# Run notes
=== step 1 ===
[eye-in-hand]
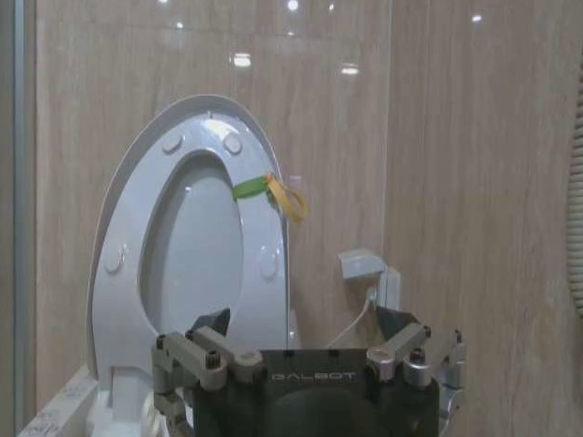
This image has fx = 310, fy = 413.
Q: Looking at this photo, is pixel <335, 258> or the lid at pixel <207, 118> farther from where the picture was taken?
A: Pixel <335, 258>.
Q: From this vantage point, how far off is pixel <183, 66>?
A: About 941 millimeters.
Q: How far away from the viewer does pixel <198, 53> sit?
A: About 938 millimeters.
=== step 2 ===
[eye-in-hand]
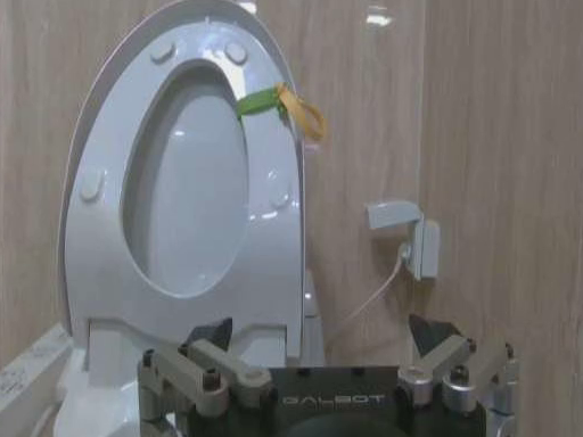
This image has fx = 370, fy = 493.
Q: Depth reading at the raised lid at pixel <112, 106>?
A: About 645 millimeters.
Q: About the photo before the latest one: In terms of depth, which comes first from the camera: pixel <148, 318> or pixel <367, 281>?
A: Pixel <148, 318>.
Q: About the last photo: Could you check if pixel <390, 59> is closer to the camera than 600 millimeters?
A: No.
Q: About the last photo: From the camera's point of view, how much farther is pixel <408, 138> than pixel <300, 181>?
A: About 365 millimeters.
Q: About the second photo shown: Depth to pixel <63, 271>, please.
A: About 607 millimeters.
